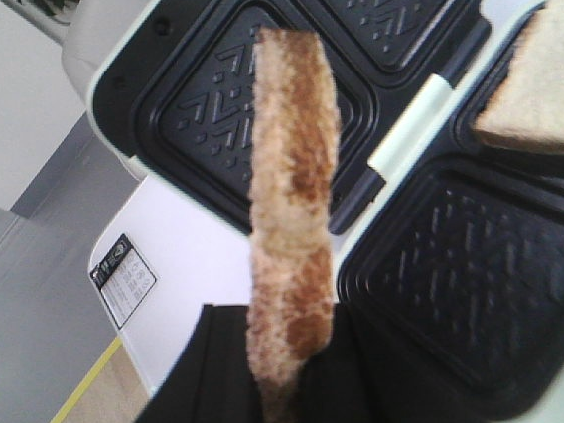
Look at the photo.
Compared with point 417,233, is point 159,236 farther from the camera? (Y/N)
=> Y.
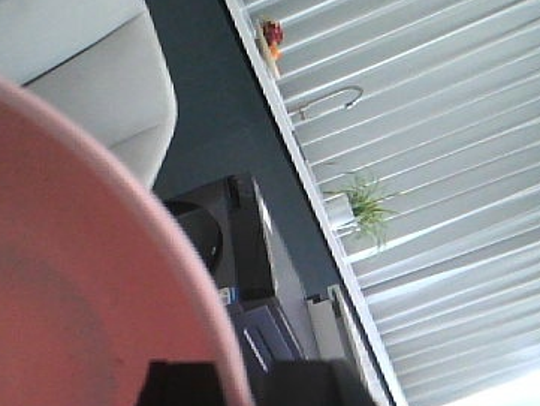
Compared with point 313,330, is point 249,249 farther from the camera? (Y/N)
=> N.
